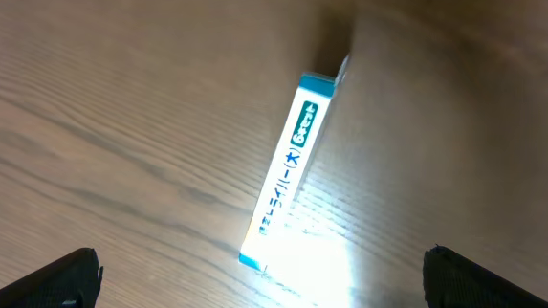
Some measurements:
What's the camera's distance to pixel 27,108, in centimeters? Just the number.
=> 31.8
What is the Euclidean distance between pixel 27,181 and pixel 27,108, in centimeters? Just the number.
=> 8.0
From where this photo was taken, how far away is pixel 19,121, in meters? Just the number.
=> 0.324
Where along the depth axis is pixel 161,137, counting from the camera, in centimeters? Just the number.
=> 29.1
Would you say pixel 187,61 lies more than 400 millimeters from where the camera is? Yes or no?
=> no
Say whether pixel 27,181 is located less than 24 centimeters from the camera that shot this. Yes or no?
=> no
